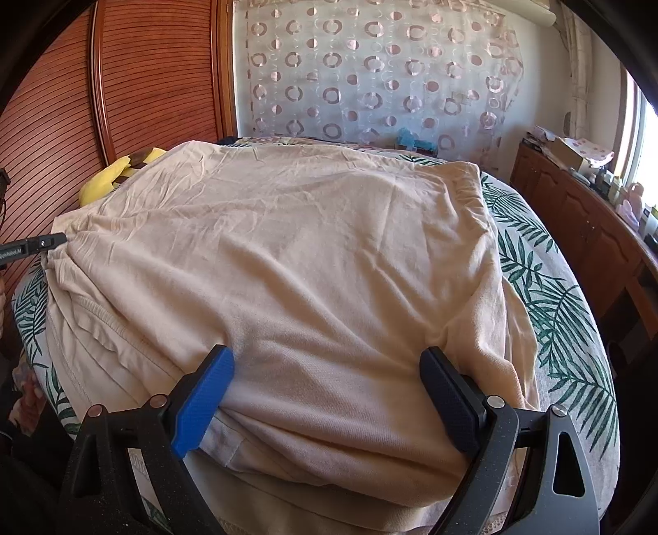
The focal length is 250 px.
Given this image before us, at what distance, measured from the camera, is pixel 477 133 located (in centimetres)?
154.6

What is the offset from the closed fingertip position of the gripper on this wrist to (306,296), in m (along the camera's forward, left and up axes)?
(0.003, 0.012, 0.029)

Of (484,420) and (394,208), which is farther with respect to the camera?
(394,208)

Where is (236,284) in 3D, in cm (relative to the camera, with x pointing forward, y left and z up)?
(14.3, 5.3, -0.2)

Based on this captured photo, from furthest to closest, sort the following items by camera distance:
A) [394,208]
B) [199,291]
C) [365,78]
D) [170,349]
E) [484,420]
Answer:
[365,78] > [394,208] > [199,291] > [170,349] > [484,420]

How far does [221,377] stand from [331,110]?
2218 millimetres

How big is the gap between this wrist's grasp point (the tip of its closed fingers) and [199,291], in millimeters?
81

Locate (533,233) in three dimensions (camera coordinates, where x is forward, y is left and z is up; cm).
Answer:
(21.7, -22.8, 5.4)

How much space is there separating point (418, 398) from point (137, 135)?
1125 mm

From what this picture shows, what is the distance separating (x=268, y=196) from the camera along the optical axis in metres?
0.221

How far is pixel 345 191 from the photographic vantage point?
217 millimetres

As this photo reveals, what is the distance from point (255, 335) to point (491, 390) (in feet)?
0.349

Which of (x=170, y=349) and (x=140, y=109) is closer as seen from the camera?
(x=170, y=349)

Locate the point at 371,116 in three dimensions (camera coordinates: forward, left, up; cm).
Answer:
(174.9, -34.3, 132.2)

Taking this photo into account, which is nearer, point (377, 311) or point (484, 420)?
point (484, 420)

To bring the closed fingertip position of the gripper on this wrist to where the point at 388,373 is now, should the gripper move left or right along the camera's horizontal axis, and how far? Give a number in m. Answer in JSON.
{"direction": "right", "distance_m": 0.025}

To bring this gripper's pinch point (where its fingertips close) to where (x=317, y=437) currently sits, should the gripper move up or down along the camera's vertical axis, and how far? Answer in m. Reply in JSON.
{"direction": "down", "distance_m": 0.022}

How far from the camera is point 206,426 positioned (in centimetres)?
7.5

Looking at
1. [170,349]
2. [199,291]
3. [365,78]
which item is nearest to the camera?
[170,349]

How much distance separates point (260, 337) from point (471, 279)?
11.8 cm

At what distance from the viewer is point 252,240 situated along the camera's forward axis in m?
0.170

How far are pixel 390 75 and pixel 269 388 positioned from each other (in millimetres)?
2165

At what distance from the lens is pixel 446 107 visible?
59.33 inches

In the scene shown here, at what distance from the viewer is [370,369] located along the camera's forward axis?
0.349ft

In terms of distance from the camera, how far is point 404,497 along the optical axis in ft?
0.224

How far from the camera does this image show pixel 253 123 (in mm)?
1994

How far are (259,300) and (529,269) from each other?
0.215 meters
